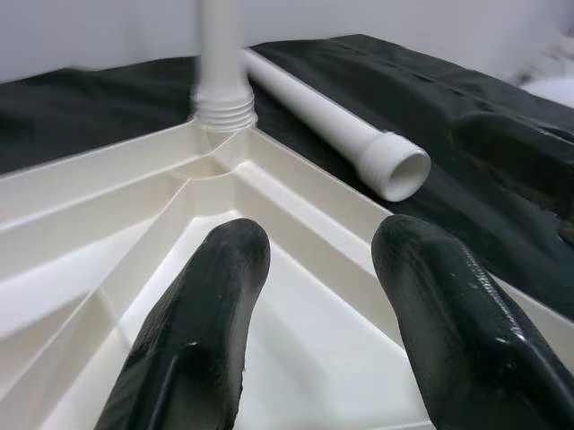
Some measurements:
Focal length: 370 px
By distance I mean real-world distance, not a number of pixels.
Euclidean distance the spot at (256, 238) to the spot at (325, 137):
25.8 cm
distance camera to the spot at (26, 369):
13.9 cm
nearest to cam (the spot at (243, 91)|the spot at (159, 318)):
the spot at (159, 318)
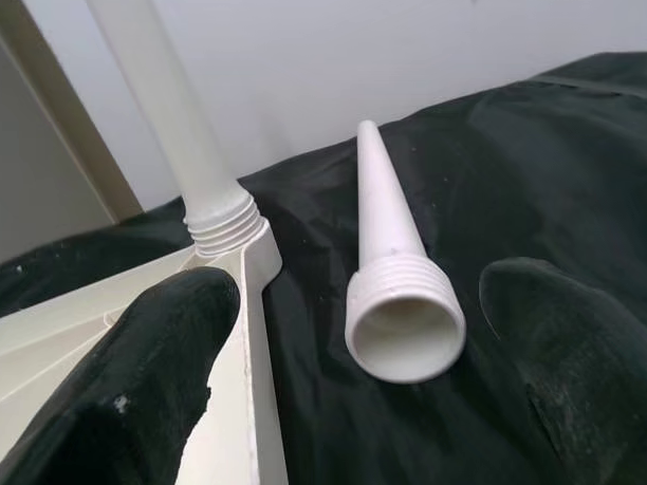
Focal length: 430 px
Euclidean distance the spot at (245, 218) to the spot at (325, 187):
10.5 cm
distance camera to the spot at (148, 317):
7.1 cm
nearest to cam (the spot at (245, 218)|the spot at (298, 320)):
the spot at (298, 320)
